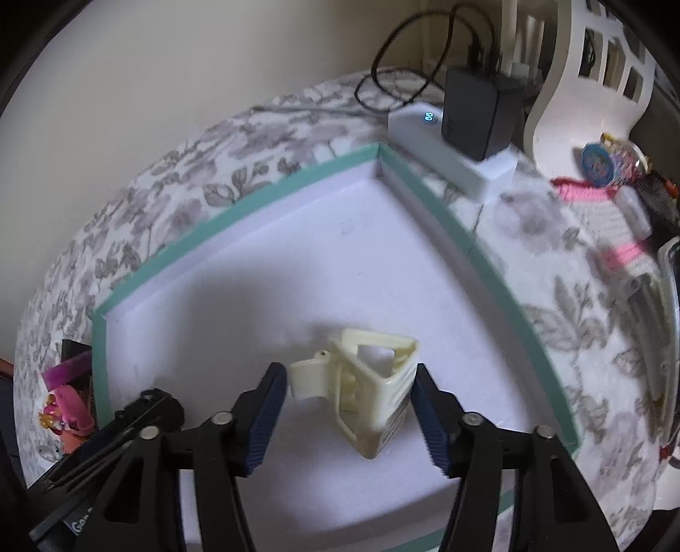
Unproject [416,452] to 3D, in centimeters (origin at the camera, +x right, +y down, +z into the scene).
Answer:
(3.8, 8.0, 11.6)

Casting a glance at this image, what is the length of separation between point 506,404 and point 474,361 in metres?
0.032

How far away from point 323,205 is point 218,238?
0.084m

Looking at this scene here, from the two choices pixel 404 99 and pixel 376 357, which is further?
pixel 404 99

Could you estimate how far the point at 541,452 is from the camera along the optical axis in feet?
0.165

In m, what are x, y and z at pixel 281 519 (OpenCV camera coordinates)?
(-0.037, 0.130, 0.109)

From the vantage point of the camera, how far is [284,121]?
25.7cm

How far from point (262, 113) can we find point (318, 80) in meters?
0.138

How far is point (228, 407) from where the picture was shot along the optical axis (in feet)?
0.461

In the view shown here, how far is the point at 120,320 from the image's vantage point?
18.2 cm

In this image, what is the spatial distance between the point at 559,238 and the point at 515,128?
141 millimetres

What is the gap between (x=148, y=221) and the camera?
9.23 inches

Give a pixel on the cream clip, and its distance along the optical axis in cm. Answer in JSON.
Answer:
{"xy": [367, 382], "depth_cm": 8.6}

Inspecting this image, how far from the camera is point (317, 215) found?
183mm

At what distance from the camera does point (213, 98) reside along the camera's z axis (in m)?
0.286

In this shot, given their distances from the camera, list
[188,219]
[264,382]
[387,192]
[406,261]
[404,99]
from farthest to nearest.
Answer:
[404,99] → [188,219] → [387,192] → [406,261] → [264,382]

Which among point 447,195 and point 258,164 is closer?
point 447,195

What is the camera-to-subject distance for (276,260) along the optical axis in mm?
174
